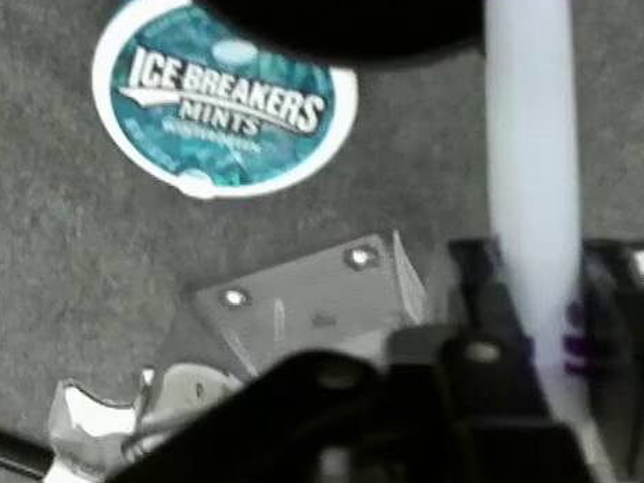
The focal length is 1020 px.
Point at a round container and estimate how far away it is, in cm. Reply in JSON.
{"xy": [229, 115], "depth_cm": 30.8}
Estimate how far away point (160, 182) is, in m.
0.347
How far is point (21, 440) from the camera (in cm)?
43.8
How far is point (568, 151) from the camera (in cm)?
16.6
